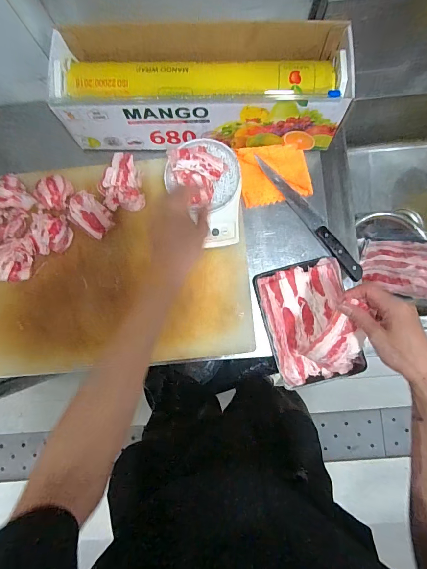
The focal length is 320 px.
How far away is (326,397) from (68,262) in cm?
116.7

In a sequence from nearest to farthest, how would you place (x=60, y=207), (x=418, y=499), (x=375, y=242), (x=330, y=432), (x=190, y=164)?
(x=418, y=499), (x=190, y=164), (x=60, y=207), (x=375, y=242), (x=330, y=432)

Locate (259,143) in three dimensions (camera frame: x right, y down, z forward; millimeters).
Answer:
(89, -273, 627)

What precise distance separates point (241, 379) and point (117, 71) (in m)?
0.73

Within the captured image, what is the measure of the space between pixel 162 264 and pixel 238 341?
205 mm

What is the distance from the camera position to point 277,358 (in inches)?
23.91

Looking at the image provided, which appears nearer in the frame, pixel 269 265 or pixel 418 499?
pixel 418 499

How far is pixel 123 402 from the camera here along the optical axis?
0.38 m

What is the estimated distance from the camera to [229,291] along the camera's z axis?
2.029 ft

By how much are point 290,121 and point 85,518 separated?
631 millimetres

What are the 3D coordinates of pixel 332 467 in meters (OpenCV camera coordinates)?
(0.438, 0.673, 1.192)

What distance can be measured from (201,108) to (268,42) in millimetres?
179

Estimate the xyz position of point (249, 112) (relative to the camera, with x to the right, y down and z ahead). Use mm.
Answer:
(61, -288, 543)

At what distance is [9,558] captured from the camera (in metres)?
0.31

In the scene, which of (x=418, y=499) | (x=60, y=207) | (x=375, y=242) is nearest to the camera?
(x=418, y=499)

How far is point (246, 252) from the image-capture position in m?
0.63

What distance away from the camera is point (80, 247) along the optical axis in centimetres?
63.4

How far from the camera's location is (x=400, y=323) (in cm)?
40.7

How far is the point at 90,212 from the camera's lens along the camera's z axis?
0.61m

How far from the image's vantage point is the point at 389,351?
15.96 inches

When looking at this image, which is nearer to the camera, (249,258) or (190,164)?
(190,164)

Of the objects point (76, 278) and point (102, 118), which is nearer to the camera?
point (102, 118)

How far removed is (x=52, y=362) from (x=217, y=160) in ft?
1.60
